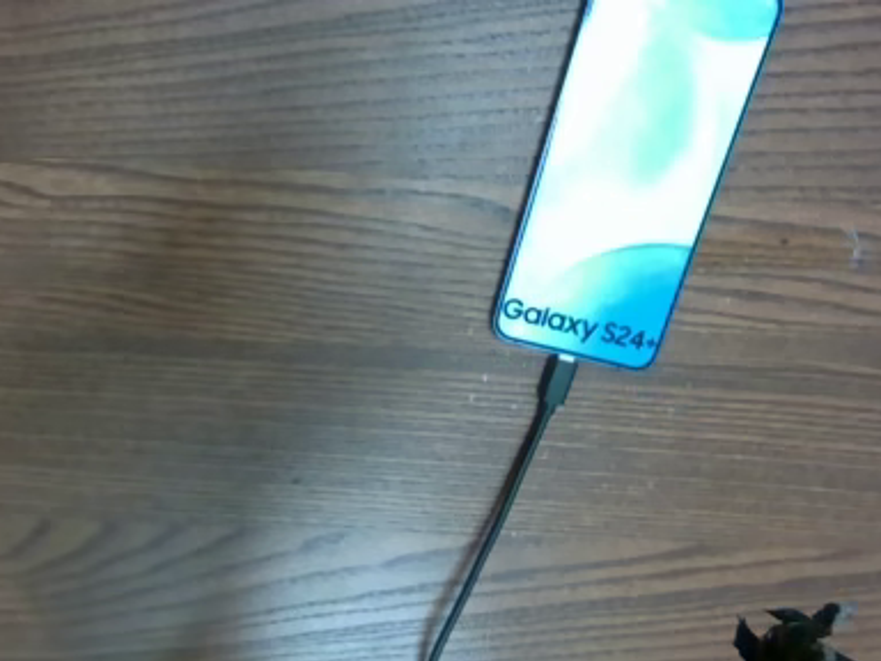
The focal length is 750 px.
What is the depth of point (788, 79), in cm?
30.4
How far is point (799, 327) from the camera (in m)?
0.335
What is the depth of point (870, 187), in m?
0.318
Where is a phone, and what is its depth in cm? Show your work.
Pixel: (668, 58)
Edge pixels: (546, 139), (714, 193)
Size in the image = sqrt((714 - 546)^2 + (193 - 139)^2) = 176 px
True size: about 7.5 cm
Depth = focal length * true size / size in the image = 750 * 7.5 / 176 = 32.0 cm
